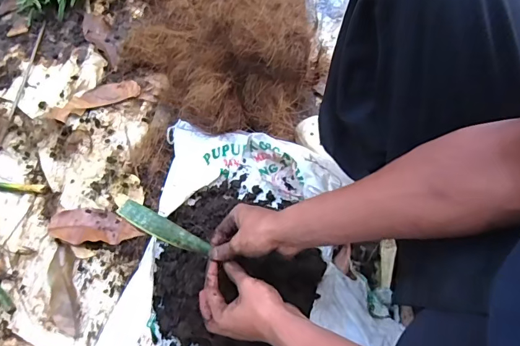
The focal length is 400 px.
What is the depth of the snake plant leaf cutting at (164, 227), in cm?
55.5
